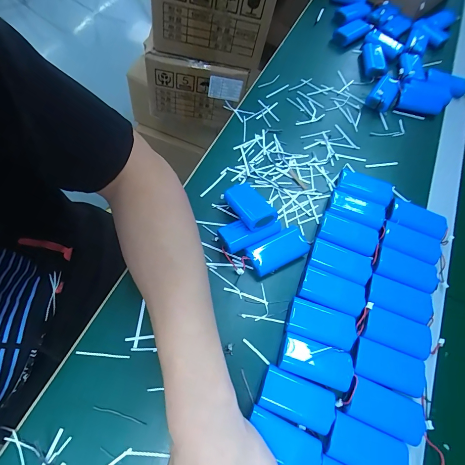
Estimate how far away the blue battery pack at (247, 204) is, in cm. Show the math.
Endpoints: (230, 187), (268, 224)
Actual span ~ 6.2 cm
Span in pixels = sqrt((268 - 230)**2 + (224 - 187)**2) = 53 px
Focal length ~ 300 px
Distance from the camera = focal length * actual span / span in pixels = 300 * 6.2 / 53 = 35.1 cm
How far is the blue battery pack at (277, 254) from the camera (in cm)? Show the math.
Endpoints: (251, 265), (304, 237)
Actual span ~ 6.8 cm
Span in pixels = sqrt((304 - 251)**2 + (265 - 237)**2) = 60 px
Distance from the camera = focal length * actual span / span in pixels = 300 * 6.8 / 60 = 34.0 cm
